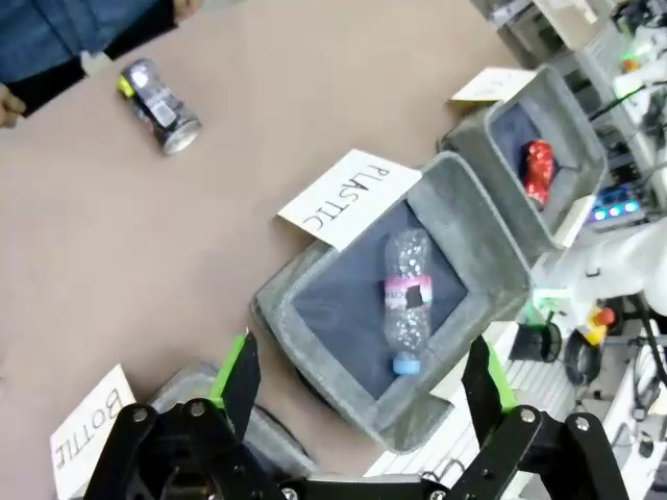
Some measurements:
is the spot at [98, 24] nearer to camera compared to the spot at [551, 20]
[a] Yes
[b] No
[a]
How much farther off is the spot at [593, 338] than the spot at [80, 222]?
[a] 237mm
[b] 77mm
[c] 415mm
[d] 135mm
[c]
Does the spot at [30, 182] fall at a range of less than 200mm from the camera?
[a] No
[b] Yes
[a]
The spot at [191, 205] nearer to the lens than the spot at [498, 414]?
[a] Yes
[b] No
[b]
